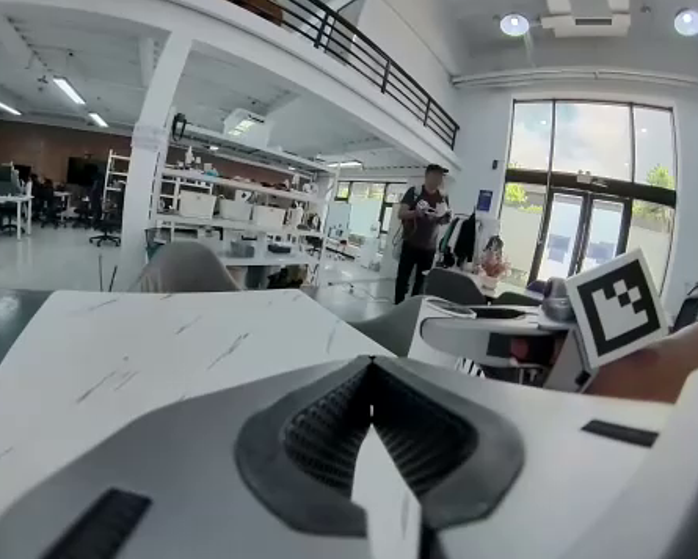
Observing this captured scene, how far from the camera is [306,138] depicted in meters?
4.303

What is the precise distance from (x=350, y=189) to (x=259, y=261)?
4.965 metres

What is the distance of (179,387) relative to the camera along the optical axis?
0.307 meters

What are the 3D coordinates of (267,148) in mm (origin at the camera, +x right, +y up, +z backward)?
(-874, 1334, -2170)

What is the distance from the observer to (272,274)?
9.860 ft

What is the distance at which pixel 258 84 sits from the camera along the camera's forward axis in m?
2.480

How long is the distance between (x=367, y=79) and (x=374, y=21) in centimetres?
122.1

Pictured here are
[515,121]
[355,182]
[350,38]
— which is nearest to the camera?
[350,38]

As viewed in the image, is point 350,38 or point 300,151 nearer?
point 350,38

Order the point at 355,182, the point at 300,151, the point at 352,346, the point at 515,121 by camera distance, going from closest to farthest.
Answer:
the point at 352,346, the point at 515,121, the point at 300,151, the point at 355,182

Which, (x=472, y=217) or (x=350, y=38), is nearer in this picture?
(x=350, y=38)

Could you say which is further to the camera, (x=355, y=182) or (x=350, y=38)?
(x=355, y=182)

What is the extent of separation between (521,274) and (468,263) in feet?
4.125

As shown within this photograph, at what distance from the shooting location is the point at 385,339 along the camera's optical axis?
0.937 metres

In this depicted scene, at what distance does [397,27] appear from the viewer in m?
2.648

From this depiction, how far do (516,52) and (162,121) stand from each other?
6.444 m

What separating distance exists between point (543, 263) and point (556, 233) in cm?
63.5

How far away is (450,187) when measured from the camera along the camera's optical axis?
4.717 m

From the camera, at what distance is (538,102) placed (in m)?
3.216

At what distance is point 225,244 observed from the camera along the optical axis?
8.550 ft

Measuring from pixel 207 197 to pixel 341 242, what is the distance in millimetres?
4773

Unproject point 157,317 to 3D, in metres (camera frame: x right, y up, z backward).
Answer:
(-0.408, -0.095, -0.444)

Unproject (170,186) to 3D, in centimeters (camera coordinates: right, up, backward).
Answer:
(-508.7, 241.7, -550.5)
